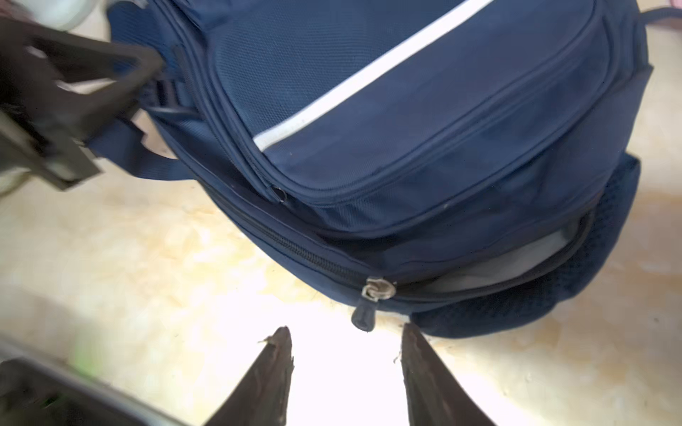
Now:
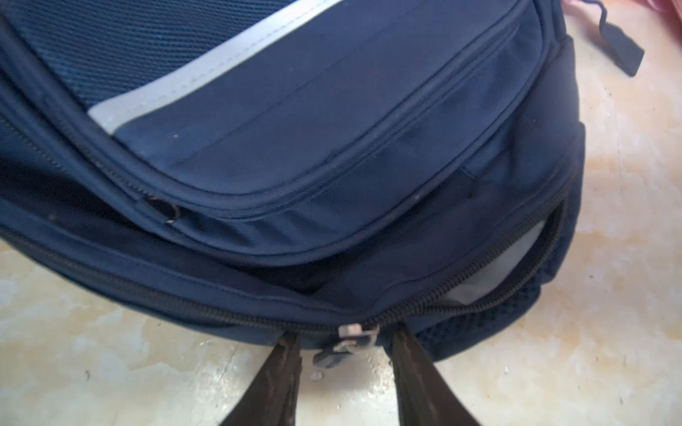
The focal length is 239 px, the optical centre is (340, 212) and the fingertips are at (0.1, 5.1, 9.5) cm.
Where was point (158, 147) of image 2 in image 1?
[282, 159]
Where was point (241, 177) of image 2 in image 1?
[321, 179]
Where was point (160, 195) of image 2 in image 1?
[279, 185]
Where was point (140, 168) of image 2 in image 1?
[272, 170]
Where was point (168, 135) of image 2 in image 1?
[287, 153]
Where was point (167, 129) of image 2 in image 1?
[287, 149]
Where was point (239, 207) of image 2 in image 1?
[317, 198]
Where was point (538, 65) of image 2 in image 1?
[593, 97]
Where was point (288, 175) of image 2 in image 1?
[348, 181]
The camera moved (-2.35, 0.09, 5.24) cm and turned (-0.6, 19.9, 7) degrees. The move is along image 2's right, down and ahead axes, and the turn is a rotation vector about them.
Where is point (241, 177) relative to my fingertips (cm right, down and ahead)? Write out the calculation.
Same point in image 1: (321, 179)
Lens distortion: small, but non-square pixels can throw off triangulation
Depth ≈ 8.4 cm
Right of the camera = (x - centre x) × depth / focal length = (241 - 340) × 8.4 / 239 = -3.5 cm
Down from the camera = (y - centre y) × depth / focal length = (177 - 212) × 8.4 / 239 = -1.2 cm
Offset = (right, down, depth) - fingertips = (-3.5, -1.2, 8.4) - (0.1, 5.1, 9.5) = (-3.6, -6.3, -1.1) cm
Would the fingertips close on that exact spot? no
